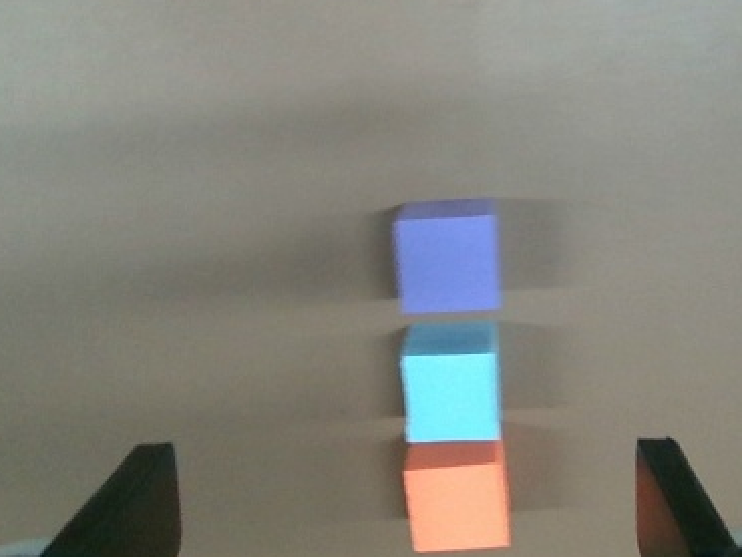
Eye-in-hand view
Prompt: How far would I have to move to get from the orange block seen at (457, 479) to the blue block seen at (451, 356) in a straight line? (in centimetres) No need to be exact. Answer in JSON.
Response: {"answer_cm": 8}

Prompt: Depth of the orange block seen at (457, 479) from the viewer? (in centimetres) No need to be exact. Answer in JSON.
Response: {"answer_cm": 51}

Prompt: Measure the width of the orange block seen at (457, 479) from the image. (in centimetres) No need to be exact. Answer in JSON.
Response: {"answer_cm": 7}

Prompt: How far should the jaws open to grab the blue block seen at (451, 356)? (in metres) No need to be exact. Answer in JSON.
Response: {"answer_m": 0.06}

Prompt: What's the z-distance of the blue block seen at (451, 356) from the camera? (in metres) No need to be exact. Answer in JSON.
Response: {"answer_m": 0.49}

